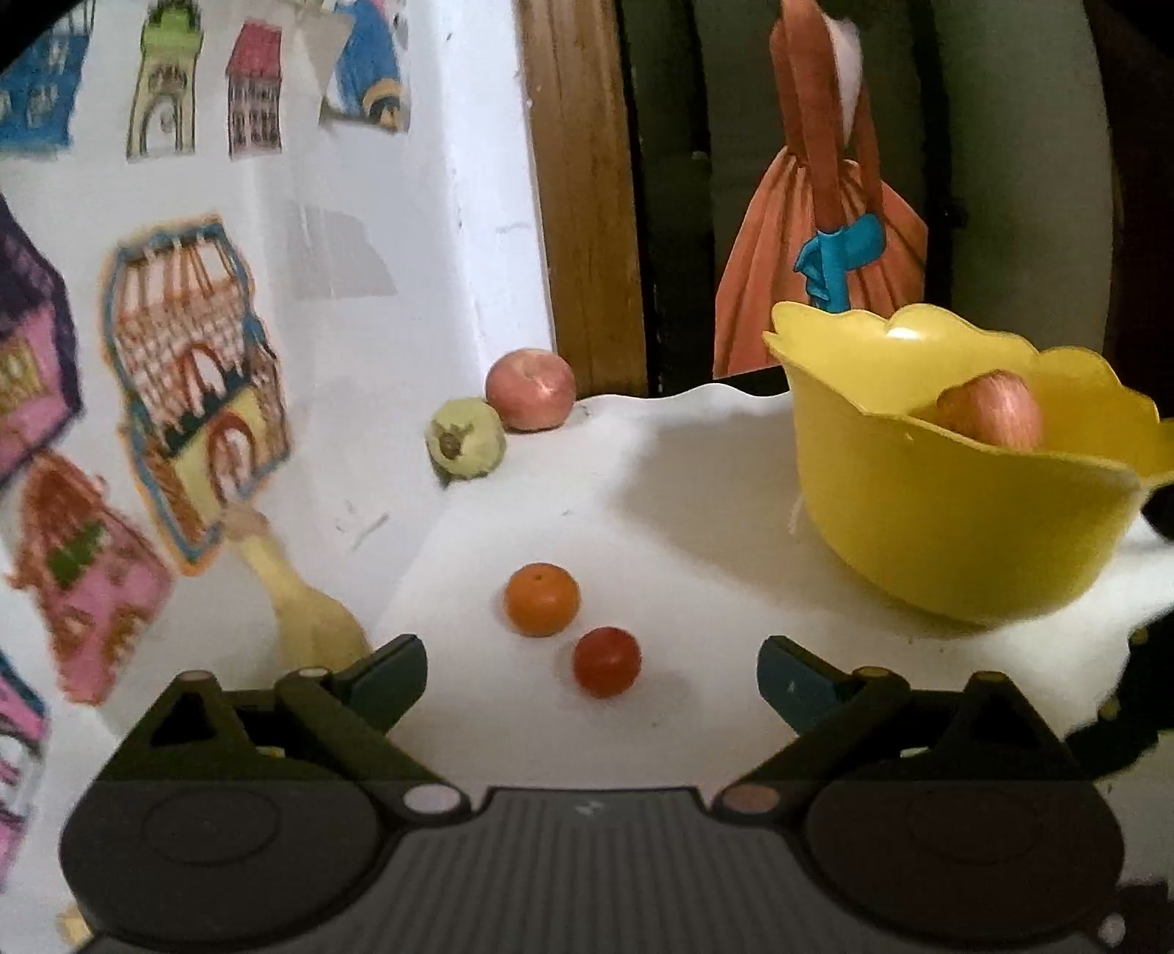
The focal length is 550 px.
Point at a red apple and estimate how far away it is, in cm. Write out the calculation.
Pixel: (532, 382)
Edge pixels: (485, 390), (575, 390)
Size in the image = 575 - 485 = 90 px
True size ≈ 6.7 cm
Distance = focal length · true size / size in the image = 550 · 6.7 / 90 = 40.9 cm
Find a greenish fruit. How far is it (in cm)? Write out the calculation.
Pixel: (467, 435)
Edge pixels: (460, 398), (471, 477)
Size in the image = √((471 - 460)² + (477 - 398)²) = 80 px
True size ≈ 5.1 cm
Distance = focal length · true size / size in the image = 550 · 5.1 / 80 = 35.1 cm
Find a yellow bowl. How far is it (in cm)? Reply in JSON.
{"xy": [972, 531], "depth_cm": 14.6}
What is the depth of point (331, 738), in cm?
7.3
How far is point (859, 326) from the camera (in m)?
0.27
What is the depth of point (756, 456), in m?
0.34
